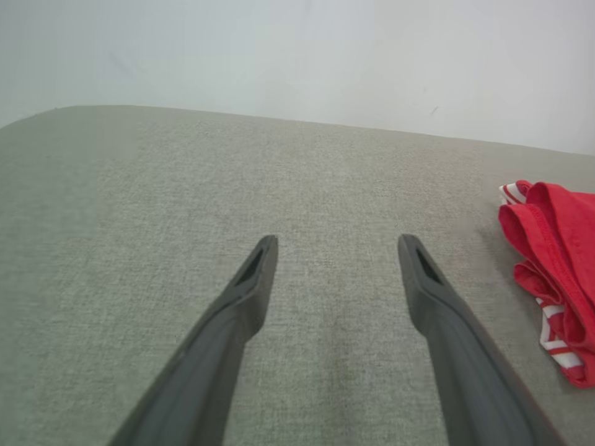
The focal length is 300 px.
What's the range from the camera to the spot at (550,342)? Tell me briefly.

Estimated at 0.148 m.

closer to camera: the spot at (87,389) or the spot at (88,267)? Tell me briefly.

Closer: the spot at (87,389)

How much further away from here is the spot at (347,87) than the spot at (549,200)? Tell me briefly.

by 0.367 m

Of the spot at (356,134) and the spot at (199,273), which lies nearer to the camera? Tell me briefly.

Looks like the spot at (199,273).

How far do you reckon the spot at (88,267) is from the spot at (347,87)? Tell me briefly.

Approximately 0.511 m.

Tell me how far it is between the spot at (550,342) and the spot at (87,389). Tell me briefly.

Best guess: 0.234 m.

How far would I have to move to get from the spot at (549,200) to the spot at (356,134) in a straight line? Answer in a sentence.

That's roughly 0.228 m.

